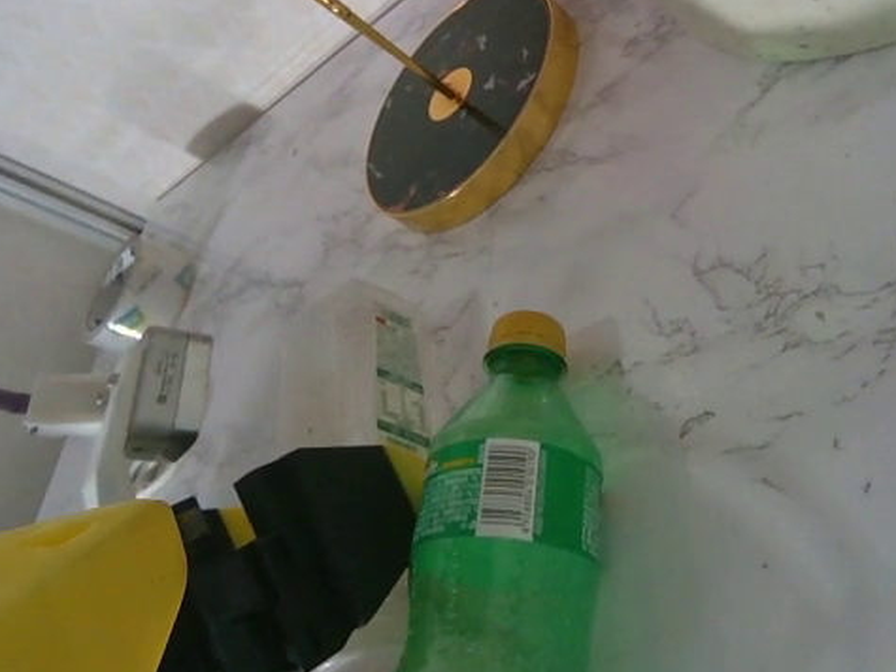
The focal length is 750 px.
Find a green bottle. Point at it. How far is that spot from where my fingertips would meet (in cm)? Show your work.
Where the fingertips would meet: pixel (547, 544), depth ≈ 9.3 cm
Green bottle: pixel (502, 591), depth ≈ 21.3 cm
Ahead = object depth - fingertip depth = 21.3 - 9.3 = 12.0 cm
Right of the fingertips ≈ -1.2 cm
Down from the fingertips ≈ 6.0 cm
Total distance = √(ahead² + right² + down²) = √(12.0² + (-1.2)² + 6.0²) = 13.5 cm
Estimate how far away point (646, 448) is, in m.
0.259
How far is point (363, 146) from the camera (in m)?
0.522
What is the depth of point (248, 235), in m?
0.601
